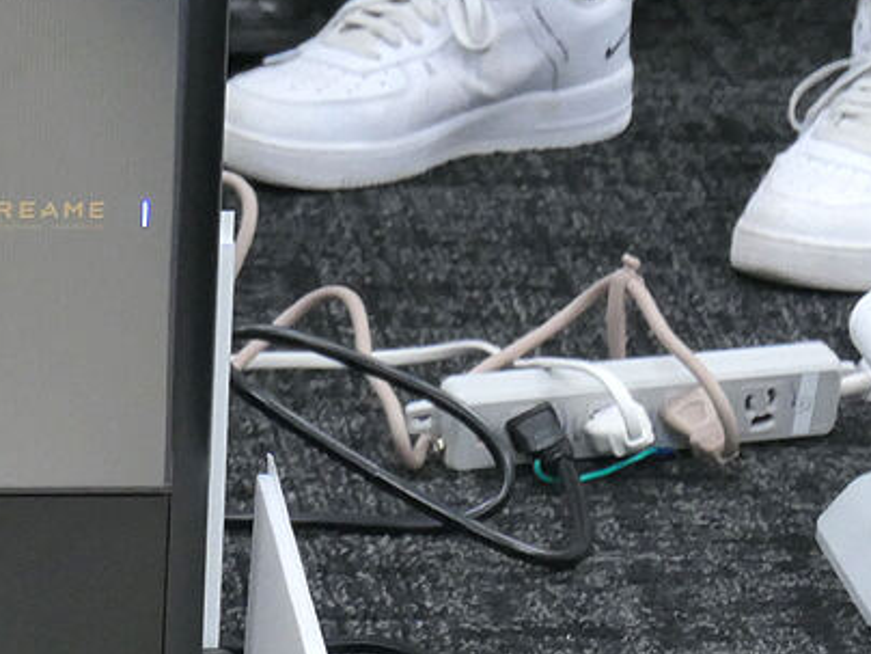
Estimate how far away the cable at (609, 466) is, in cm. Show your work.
Edge pixels: (531, 471), (678, 451)
Physical size: about 7.6 cm
Apparent size = sqrt((678 - 531)^2 + (471 - 451)^2) = 148 px
Focal length: about 6740 px
Depth = focal length * physical size / apparent size = 6740 * 7.6 / 148 = 346.1 cm
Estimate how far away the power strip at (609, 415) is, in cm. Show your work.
Edge pixels: (414, 423), (863, 381)
Physical size: about 23.1 cm
Apparent size = sqrt((863 - 414)^2 + (423 - 381)^2) = 451 px
Depth = focal length * physical size / apparent size = 6740 * 23.1 / 451 = 345.2 cm
